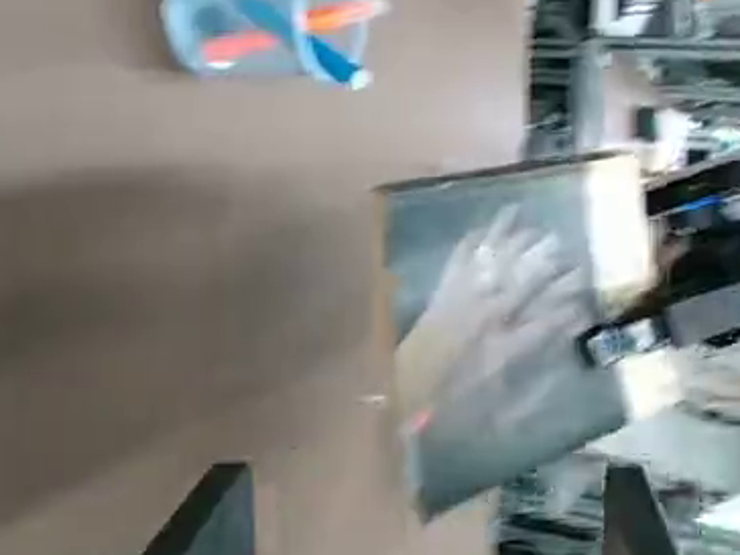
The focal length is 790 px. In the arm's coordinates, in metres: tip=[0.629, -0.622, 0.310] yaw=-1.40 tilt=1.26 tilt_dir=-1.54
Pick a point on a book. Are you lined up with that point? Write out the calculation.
Book: at (501, 326)
Spot straight below the gripper: left of the image
Gap right in the image ~ 0.268 m
Gap up in the image ~ -0.072 m
Image right, in the arm's axes = (cos(yaw), sin(yaw)) = (cos(-1.40), sin(-1.40)) = (0.170, -0.985)
Image up, in the arm's axes = (-sin(yaw), cos(yaw)) = (0.985, 0.170)
Move = gap right * image right + gap up * image up = 0.268 * (0.170, -0.985) + (-0.072) * (0.985, 0.170) = (-0.025, -0.276) m
Target = tip + move = (0.629, -0.622) + (-0.025, -0.276) = (0.604, -0.898) m
Distance to move = sqrt((-0.025)**2 + (-0.276)**2) = 0.277 m
Lined up (within 0.02 m)? 0.277 >= 0.02, so no
